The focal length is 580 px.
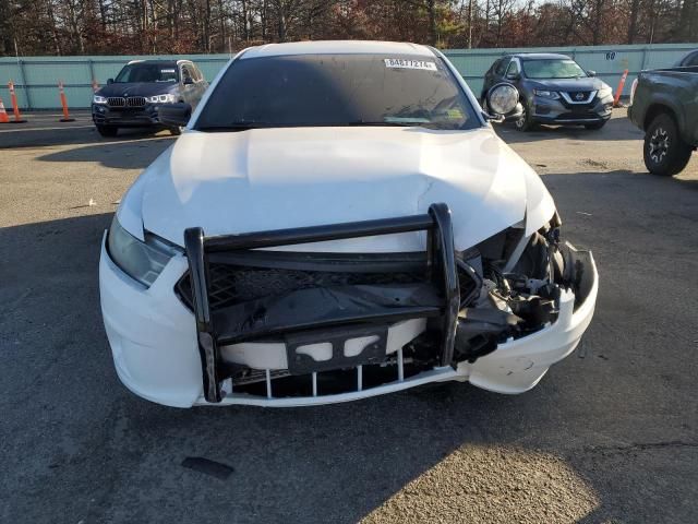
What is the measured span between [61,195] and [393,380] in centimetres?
628

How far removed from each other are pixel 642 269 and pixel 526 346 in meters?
2.84

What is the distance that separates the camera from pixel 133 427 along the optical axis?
8.75 feet

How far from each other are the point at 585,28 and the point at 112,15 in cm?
2881

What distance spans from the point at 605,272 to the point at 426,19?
102ft

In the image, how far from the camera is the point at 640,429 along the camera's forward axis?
261 cm

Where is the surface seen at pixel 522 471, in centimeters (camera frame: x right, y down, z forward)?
(71, 86, 237)

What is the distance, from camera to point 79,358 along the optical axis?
3.28m

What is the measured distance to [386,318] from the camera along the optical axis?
2.04m

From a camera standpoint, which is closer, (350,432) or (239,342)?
(239,342)

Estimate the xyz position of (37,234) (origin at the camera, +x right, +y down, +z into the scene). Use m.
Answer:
(-3.03, -0.27, 5.63)

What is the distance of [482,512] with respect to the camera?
217 cm

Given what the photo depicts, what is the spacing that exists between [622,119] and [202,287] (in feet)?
51.9

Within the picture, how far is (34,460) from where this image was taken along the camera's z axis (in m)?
2.46

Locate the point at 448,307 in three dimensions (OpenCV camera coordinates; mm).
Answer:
(355, 161, 2057)

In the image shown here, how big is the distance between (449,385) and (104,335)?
210 cm

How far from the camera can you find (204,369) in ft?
6.82

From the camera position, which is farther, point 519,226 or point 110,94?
point 110,94

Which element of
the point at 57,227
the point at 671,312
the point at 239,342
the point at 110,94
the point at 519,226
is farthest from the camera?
the point at 110,94

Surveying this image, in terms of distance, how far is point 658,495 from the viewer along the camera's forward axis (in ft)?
7.29

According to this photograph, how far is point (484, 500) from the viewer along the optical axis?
87.7 inches

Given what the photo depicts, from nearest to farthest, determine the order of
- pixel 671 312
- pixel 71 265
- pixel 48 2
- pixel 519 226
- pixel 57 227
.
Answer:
pixel 519 226
pixel 671 312
pixel 71 265
pixel 57 227
pixel 48 2

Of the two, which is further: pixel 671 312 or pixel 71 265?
pixel 71 265
